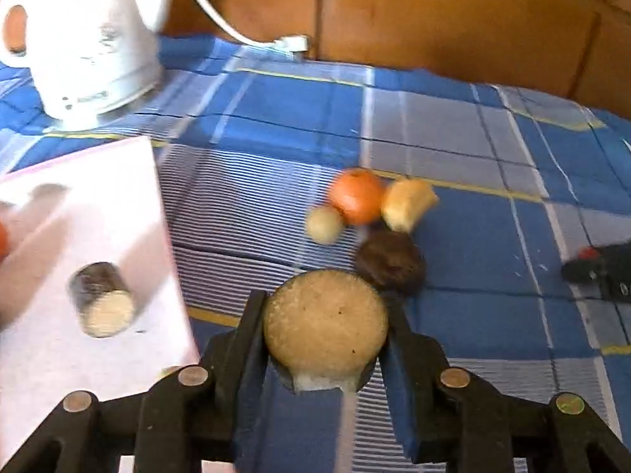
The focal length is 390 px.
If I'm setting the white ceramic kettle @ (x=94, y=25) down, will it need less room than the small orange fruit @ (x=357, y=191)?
no

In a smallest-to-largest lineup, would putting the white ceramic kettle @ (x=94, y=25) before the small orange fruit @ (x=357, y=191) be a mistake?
yes

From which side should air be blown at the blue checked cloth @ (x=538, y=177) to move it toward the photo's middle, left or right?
right

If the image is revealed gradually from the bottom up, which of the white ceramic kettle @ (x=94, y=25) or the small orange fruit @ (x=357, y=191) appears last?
the white ceramic kettle

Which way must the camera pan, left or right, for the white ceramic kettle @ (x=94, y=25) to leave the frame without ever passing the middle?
right

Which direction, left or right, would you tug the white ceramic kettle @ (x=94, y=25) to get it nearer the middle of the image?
right

